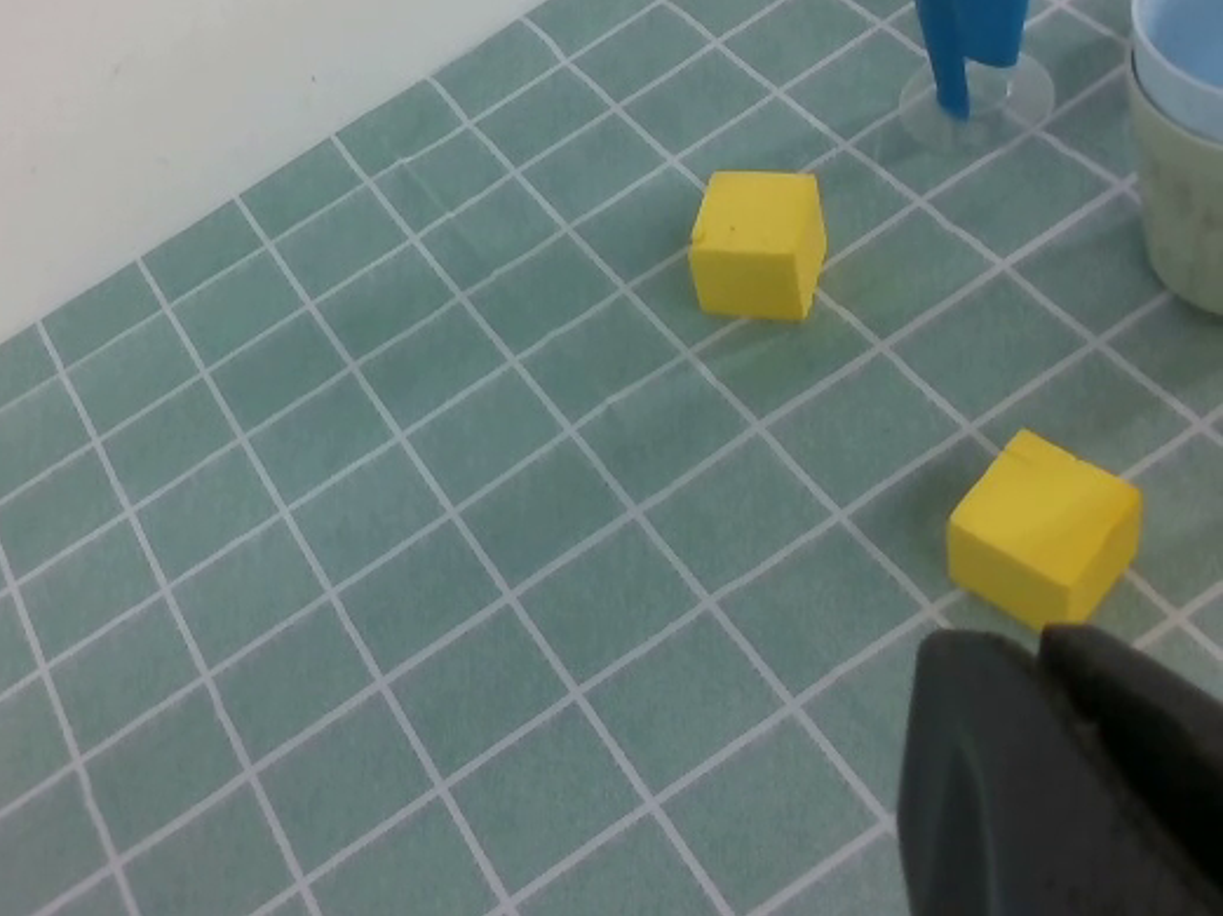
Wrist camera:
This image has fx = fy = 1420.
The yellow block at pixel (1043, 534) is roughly five centimetres across.
